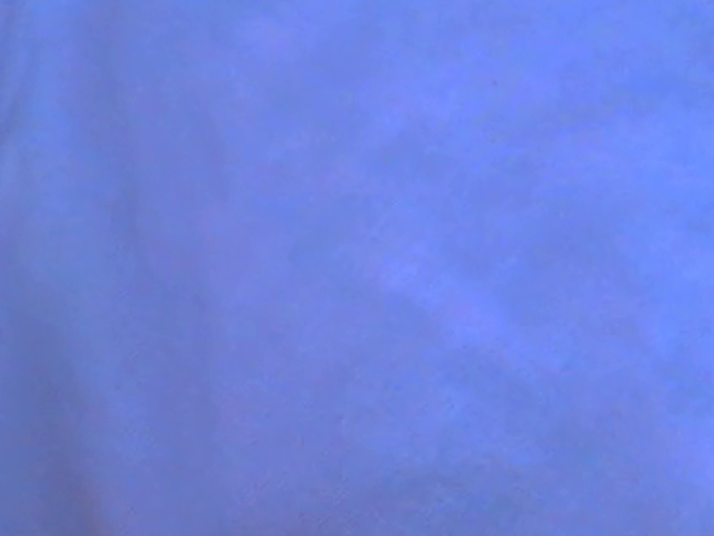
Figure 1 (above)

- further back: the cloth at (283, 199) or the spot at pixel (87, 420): the cloth at (283, 199)
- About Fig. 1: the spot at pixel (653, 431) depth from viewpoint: 13.9 centimetres
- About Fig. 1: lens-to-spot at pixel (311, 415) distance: 12.9 centimetres
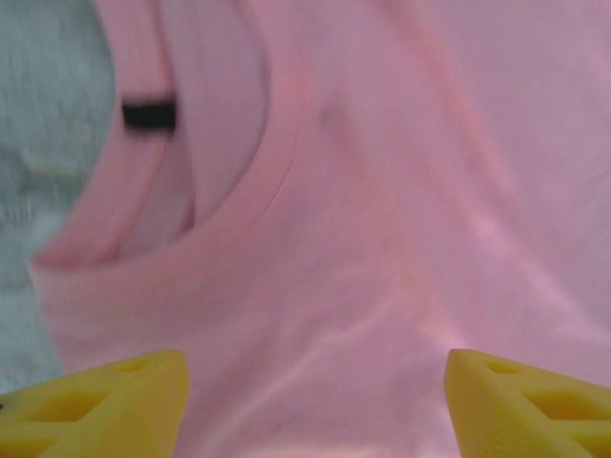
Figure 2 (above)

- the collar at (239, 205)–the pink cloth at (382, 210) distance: 7.0 centimetres
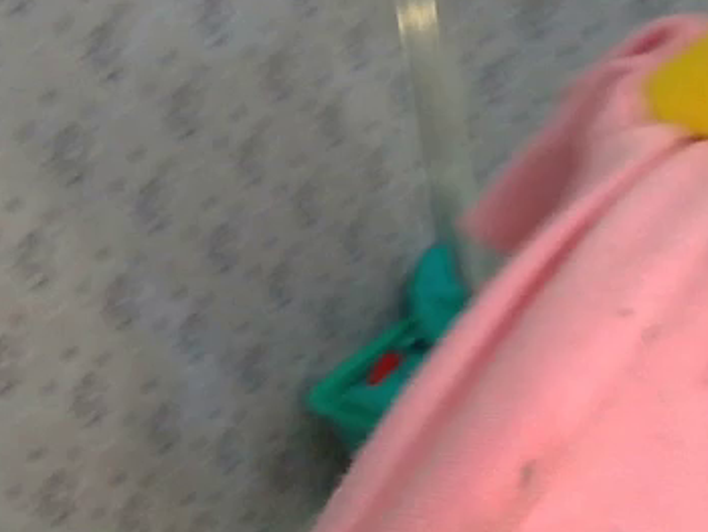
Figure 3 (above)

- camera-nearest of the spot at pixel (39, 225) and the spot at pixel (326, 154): the spot at pixel (39, 225)
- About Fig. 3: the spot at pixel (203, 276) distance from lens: 72.8 centimetres
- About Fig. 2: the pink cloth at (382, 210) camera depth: 18.5 centimetres
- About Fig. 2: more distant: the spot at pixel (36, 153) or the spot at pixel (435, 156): the spot at pixel (435, 156)
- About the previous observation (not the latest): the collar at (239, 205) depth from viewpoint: 16.7 centimetres
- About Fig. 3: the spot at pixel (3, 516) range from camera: 60.3 centimetres
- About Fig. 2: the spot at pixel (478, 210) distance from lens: 20.0 centimetres
